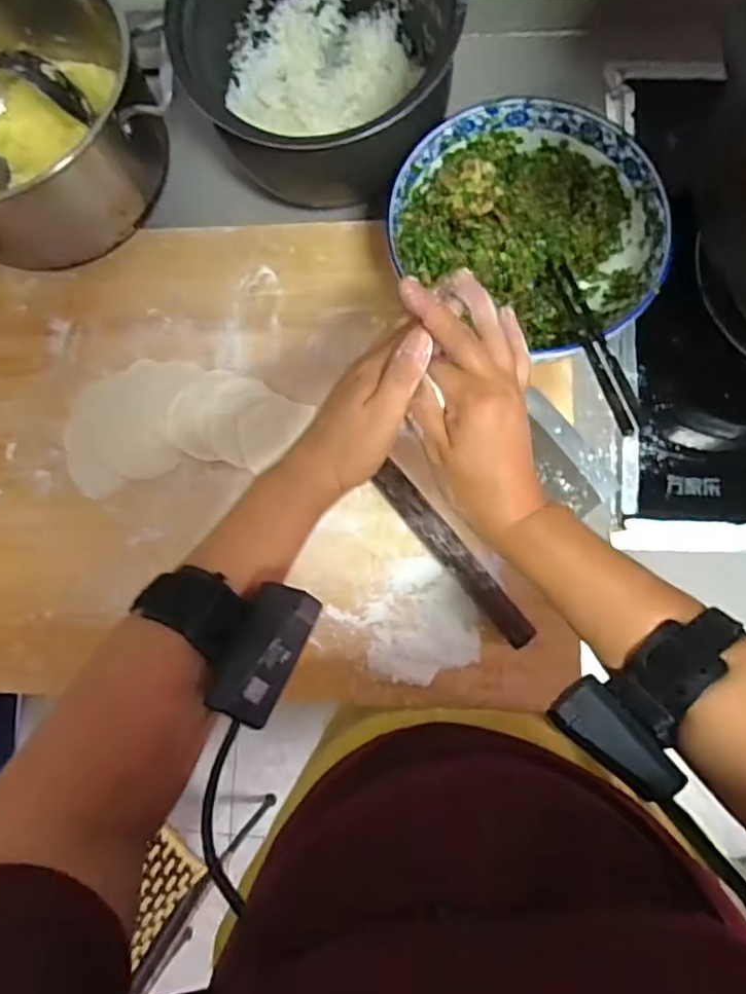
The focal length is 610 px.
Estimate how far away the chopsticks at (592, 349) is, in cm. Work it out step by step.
Opposite edges: (559, 262), (637, 433)
Real span ≈ 14.7 cm
Span in pixels = √((637 - 559)² + (433 - 262)²) = 188 px
Distance = focal length × real span / span in pixels = 610 × 14.7 / 188 = 47.7 cm
